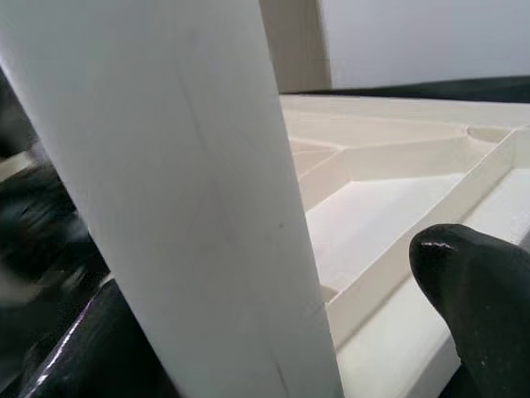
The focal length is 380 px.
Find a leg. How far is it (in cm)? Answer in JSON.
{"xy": [184, 208], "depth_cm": 5.6}
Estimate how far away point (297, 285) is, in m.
0.069
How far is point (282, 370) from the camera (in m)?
0.070
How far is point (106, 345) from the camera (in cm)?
6.1
